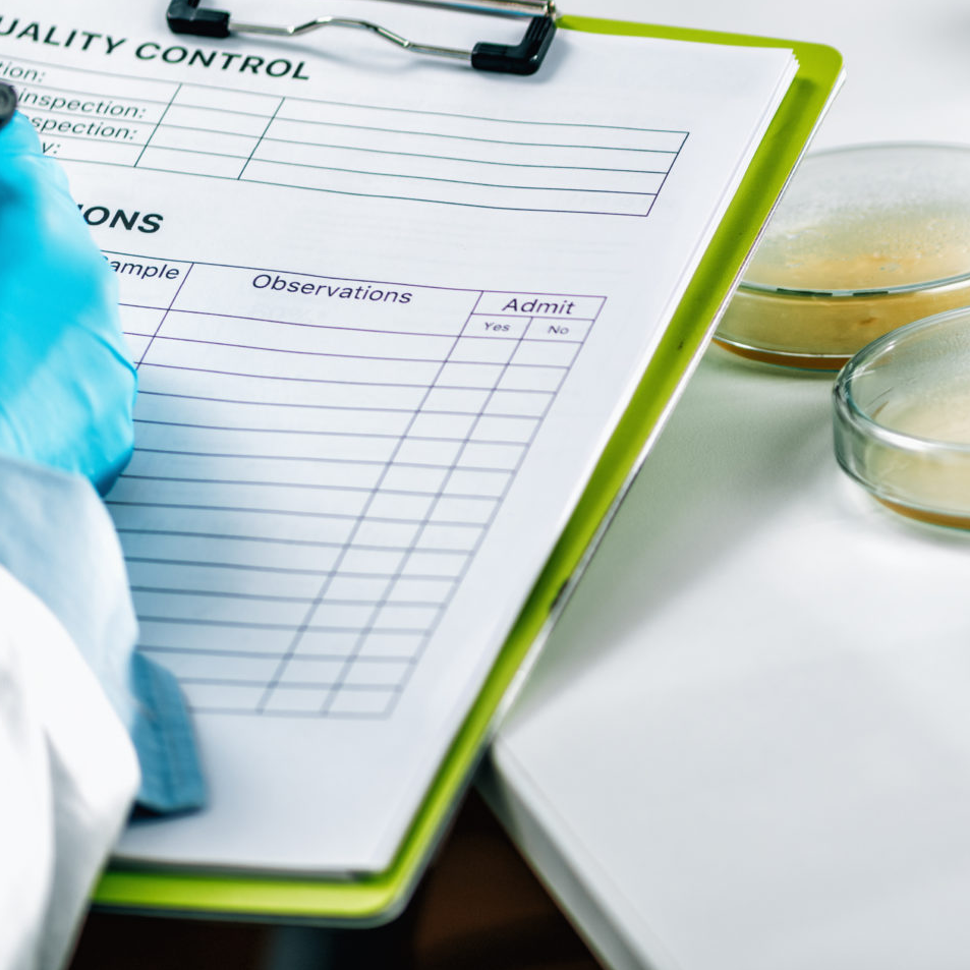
Q: The quality control form — depth?
A: 90.4 cm
